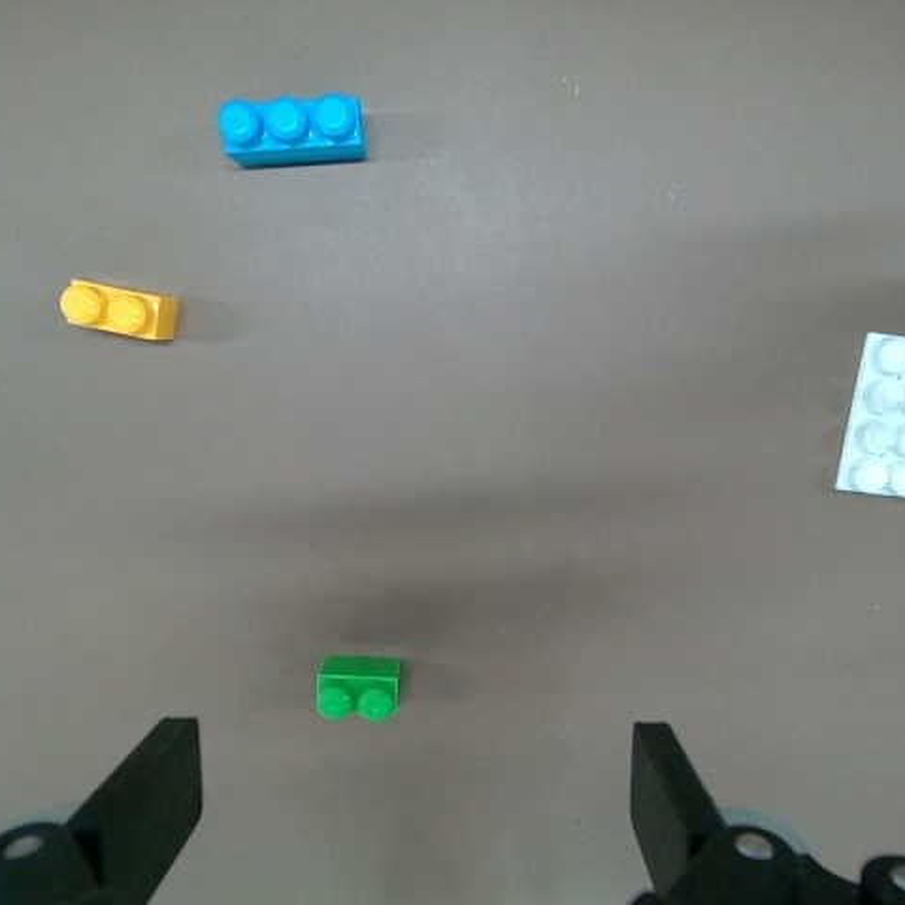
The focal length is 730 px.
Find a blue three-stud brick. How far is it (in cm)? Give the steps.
Position in the image: (285, 131)
Endpoints: (221, 135), (362, 125)
Size in pixels = √((362 - 221)² + (135 - 125)²) = 141 px
Actual size ≈ 9.4 cm
Distance = focal length × actual size / size in pixels = 730 × 9.4 / 141 = 48.7 cm
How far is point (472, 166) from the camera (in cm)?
54.1
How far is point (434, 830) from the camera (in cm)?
63.1
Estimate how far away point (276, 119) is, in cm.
47.9
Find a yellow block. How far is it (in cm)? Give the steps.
Position in the image: (97, 306)
Endpoints: (114, 333), (123, 288)
Size in pixels = √((123 - 114)² + (333 - 288)²) = 46 px
Actual size ≈ 3.2 cm
Distance = focal length × actual size / size in pixels = 730 × 3.2 / 46 = 50.8 cm
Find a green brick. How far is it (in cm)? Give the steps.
Position in the image: (361, 687)
Endpoints: (317, 686), (398, 689)
Size in pixels = √((398 - 317)² + (689 - 686)²) = 81 px
Actual size ≈ 6.2 cm
Distance = focal length × actual size / size in pixels = 730 × 6.2 / 81 = 55.9 cm
